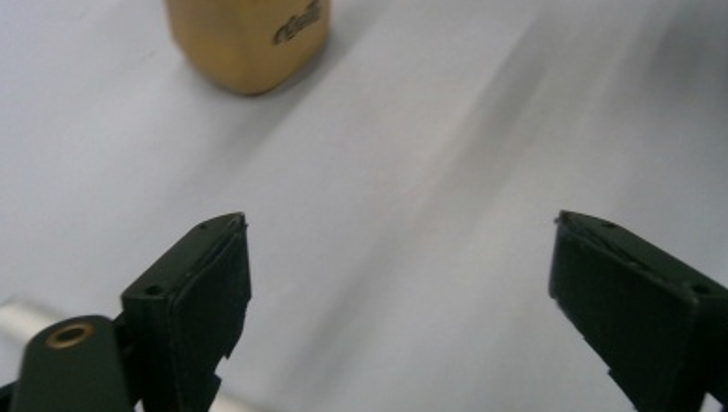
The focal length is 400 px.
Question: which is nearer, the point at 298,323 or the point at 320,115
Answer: point at 298,323

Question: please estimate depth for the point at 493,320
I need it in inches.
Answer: 6.7

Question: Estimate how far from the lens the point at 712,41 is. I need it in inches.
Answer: 9.3

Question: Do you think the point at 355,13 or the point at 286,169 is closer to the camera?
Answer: point at 286,169

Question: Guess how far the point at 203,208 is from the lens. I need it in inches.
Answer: 7.4

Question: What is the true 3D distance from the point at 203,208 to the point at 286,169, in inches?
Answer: 1.7

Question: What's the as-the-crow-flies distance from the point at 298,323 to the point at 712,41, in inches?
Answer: 10.9

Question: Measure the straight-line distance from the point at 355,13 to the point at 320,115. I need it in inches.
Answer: 3.0

